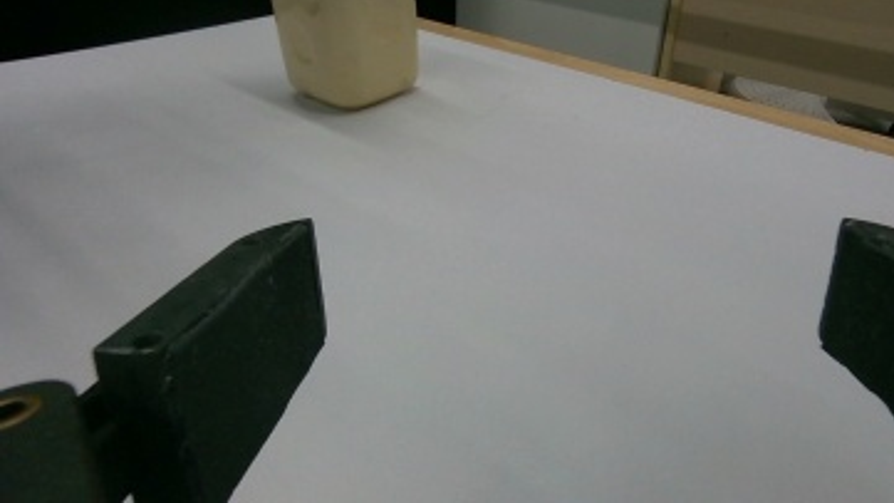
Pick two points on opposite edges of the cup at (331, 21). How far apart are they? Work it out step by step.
Physical size: about 9.6 cm
Endpoints: (278, 25), (414, 15)
Size in pixels = sqrt((414 - 278)^2 + (25 - 15)^2) = 136 px
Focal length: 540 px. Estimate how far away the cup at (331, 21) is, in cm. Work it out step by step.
Distance = focal length * physical size / size in pixels = 540 * 9.6 / 136 = 38.1 cm
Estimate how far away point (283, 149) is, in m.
0.34
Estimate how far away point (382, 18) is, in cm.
37.5
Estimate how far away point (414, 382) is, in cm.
19.2
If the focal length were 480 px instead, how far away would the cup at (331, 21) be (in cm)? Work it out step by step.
Distance = focal length * physical size / size in pixels = 480 * 9.6 / 136 = 33.9 cm
